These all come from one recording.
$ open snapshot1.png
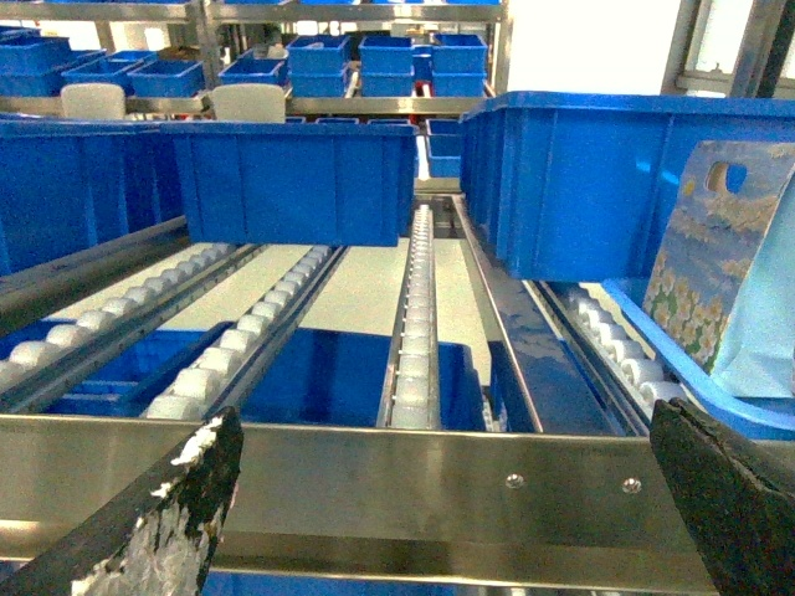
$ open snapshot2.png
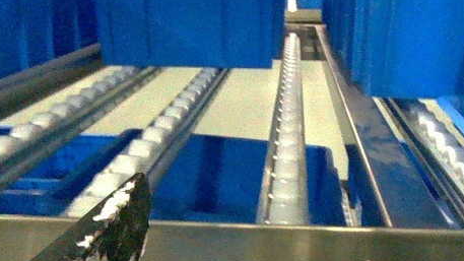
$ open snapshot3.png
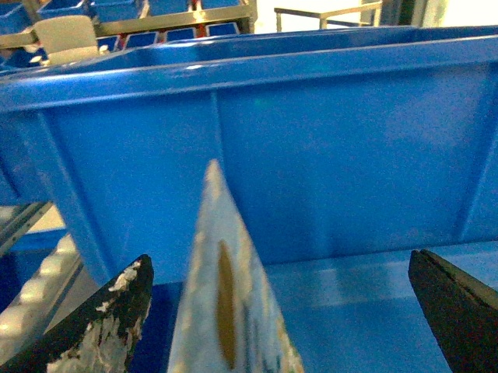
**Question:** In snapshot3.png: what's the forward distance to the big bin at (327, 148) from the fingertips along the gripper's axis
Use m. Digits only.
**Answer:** 0.118

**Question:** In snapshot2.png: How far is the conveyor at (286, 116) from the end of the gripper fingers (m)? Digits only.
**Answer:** 0.411

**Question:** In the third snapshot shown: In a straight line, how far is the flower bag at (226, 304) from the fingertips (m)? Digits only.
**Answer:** 0.024

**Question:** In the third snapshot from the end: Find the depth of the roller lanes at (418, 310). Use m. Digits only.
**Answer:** 0.485

